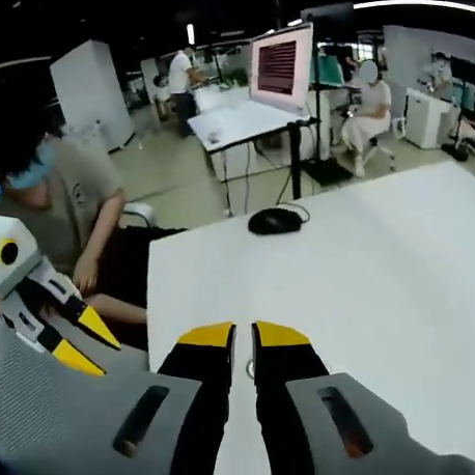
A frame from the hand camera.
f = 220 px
Actual length of the black mouse near (270, 221), please. Answer in a sentence. The actual length of the black mouse near (270, 221) is close to 11.5 centimetres.
i need the depth for the black mouse near (270, 221)
Answer in a sentence. The range from the camera to the black mouse near (270, 221) is 45.0 centimetres.
Does the black mouse near (270, 221) fit in 3 centimetres of space side to side? Reply YES or NO. NO
